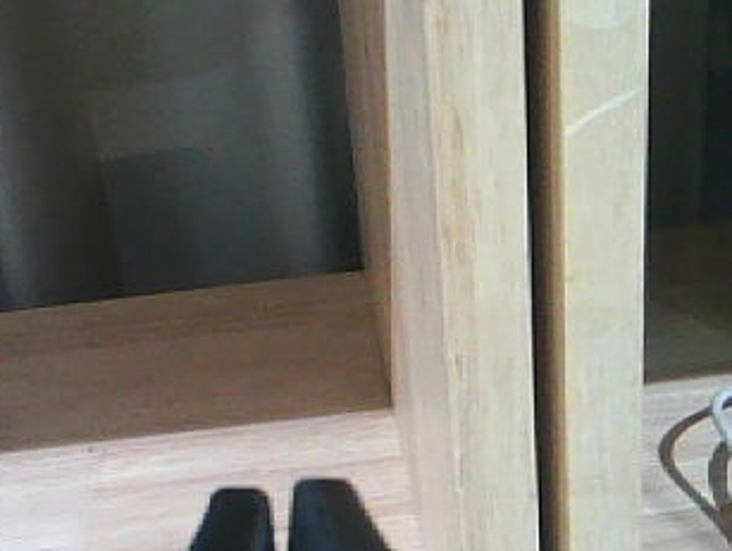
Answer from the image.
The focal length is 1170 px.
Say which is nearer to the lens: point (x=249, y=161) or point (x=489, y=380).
point (x=489, y=380)
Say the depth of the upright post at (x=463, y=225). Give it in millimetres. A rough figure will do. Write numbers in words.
two hundred thirty-one millimetres
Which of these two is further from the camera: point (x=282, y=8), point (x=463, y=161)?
point (x=282, y=8)
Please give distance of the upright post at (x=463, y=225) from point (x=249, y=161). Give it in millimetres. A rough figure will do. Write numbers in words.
four hundred five millimetres
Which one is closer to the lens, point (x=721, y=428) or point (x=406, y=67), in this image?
point (x=406, y=67)
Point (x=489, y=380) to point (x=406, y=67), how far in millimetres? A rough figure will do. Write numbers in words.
seventy millimetres
